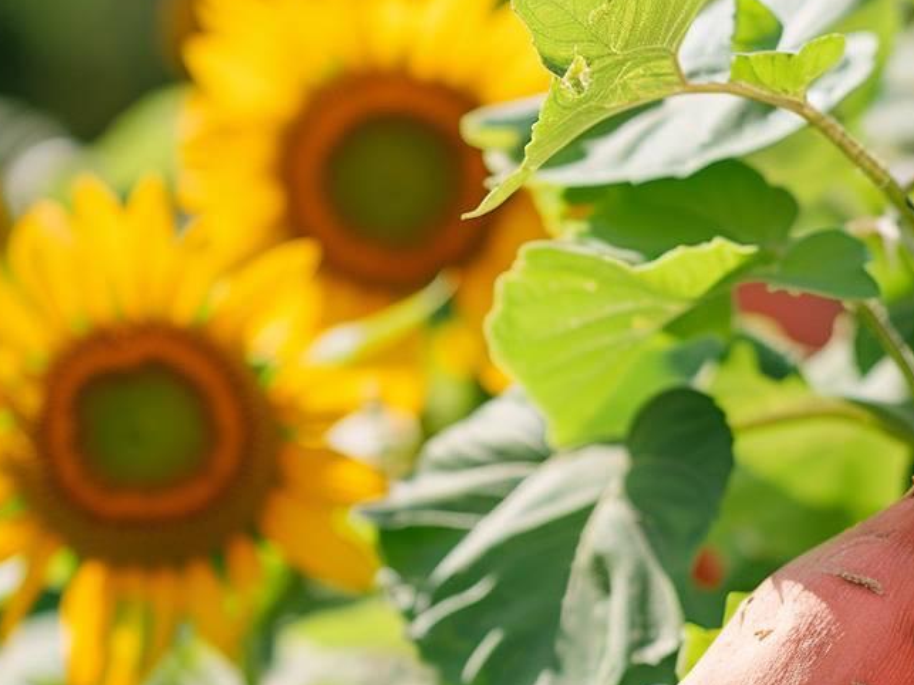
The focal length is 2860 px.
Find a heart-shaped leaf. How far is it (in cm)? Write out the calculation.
Pixel: (556, 559)
Opposite edges: (429, 661), (724, 418)
Apparent size = √((724 − 429)² + (661 − 418)²) = 382 px
Real size ≈ 10.1 cm
Depth = focal length × real size ÷ apparent size = 2860 × 10.1 ÷ 382 = 75.6 cm
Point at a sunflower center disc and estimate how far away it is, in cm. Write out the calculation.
Pixel: (385, 181)
Opposite edges: (339, 80), (429, 280)
Apparent size = √((429 − 339)² + (280 − 80)²) = 219 px
Real size ≈ 7.6 cm
Depth = focal length × real size ÷ apparent size = 2860 × 7.6 ÷ 219 = 99.3 cm
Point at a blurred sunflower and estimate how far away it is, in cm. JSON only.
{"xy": [131, 431], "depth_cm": 90.2}
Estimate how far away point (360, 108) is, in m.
0.983
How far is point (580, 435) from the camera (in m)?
0.779
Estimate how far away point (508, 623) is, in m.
0.753
